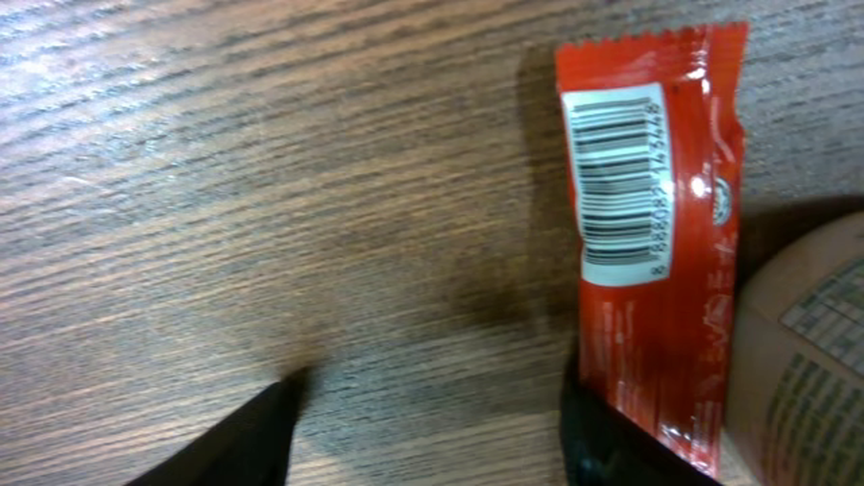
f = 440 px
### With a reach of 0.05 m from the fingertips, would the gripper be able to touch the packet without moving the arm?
no

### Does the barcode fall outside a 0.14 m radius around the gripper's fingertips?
no

